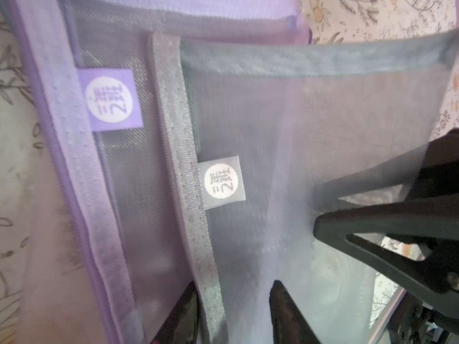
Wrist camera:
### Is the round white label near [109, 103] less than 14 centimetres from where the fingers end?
yep

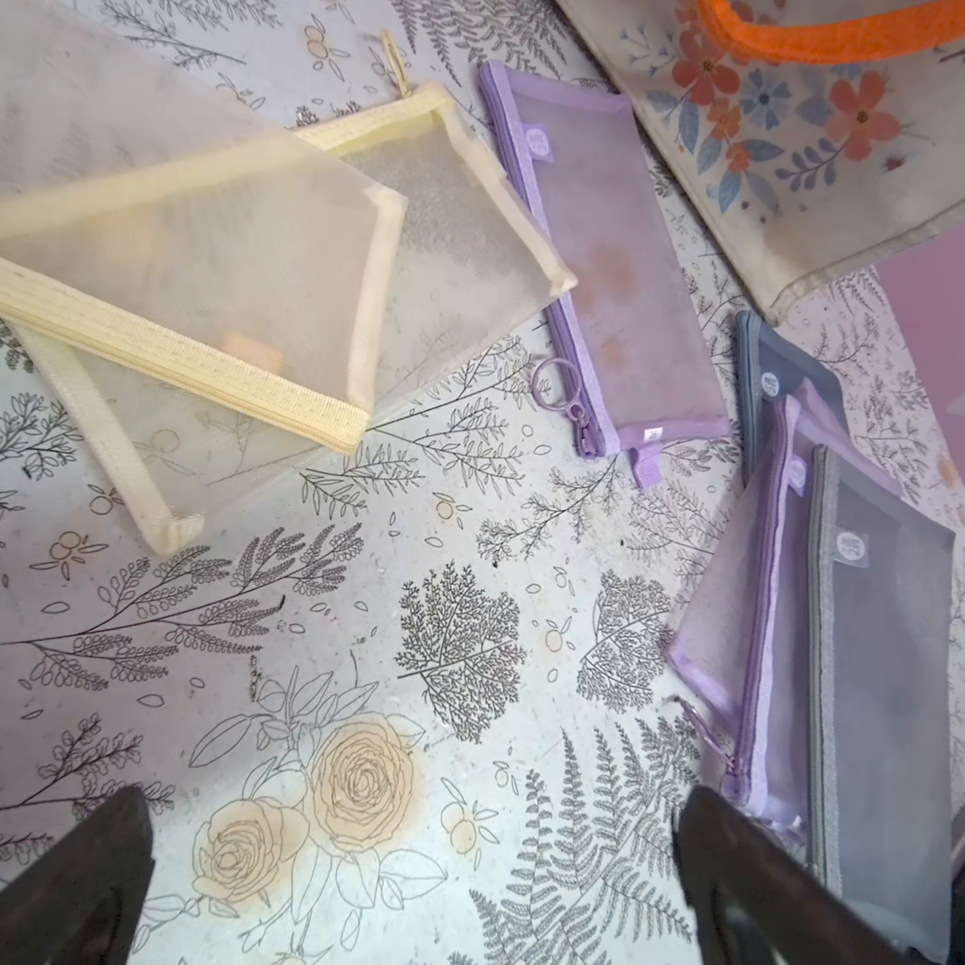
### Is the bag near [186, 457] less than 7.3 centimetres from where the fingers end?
nope

